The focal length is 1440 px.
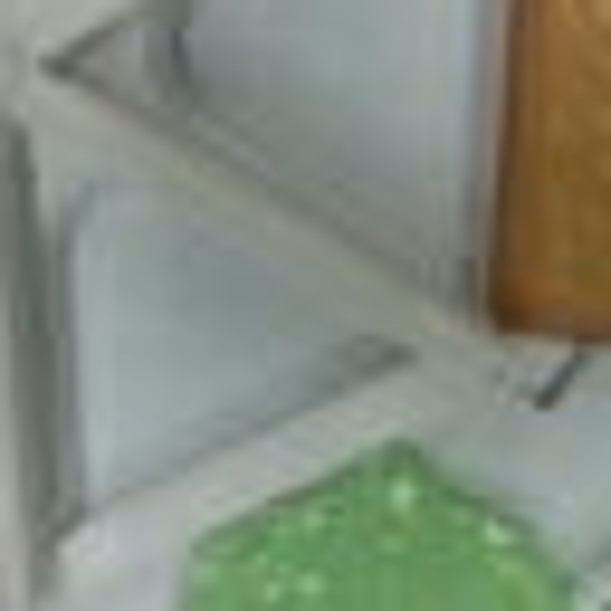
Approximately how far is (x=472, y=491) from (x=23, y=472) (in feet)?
0.245

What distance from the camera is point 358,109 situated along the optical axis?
22.7 cm

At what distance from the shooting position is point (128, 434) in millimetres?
248

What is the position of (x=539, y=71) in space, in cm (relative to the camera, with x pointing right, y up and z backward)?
(3.4, 3.4, -21.0)

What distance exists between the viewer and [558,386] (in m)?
0.240

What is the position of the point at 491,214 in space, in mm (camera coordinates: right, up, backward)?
(28, 14, -221)

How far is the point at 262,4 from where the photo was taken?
22.4 cm

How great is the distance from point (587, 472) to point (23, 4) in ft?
0.382

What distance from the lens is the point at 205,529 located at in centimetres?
24.3

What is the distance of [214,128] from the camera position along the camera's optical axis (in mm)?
226

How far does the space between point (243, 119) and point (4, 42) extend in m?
0.037

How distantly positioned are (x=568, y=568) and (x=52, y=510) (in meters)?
0.089

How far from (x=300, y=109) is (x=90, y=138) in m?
0.034

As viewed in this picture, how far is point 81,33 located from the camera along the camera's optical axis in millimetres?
208

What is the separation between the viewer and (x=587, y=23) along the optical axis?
8.10 inches

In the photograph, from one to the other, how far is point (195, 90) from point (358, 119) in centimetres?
2.5

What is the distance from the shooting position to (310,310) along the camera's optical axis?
23.8 centimetres

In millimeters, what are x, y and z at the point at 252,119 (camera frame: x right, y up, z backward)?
(-8, 29, -229)
